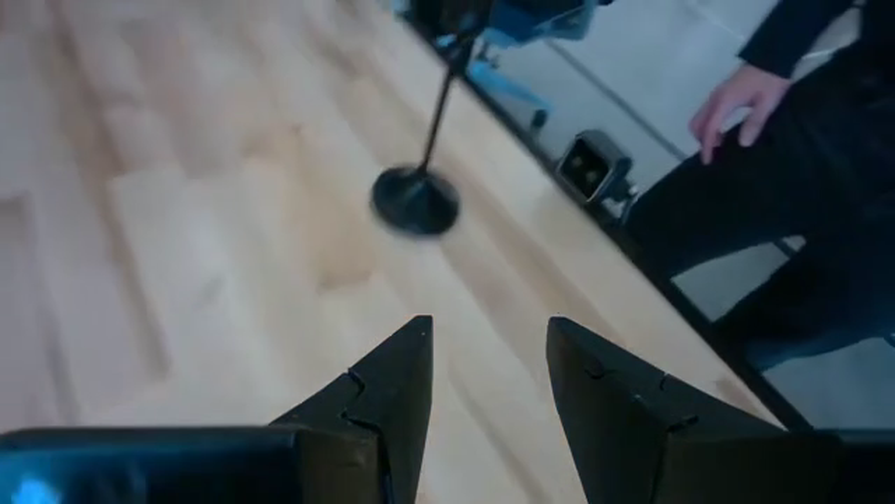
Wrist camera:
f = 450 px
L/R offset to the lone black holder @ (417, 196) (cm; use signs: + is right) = -3.6
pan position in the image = No pan in view
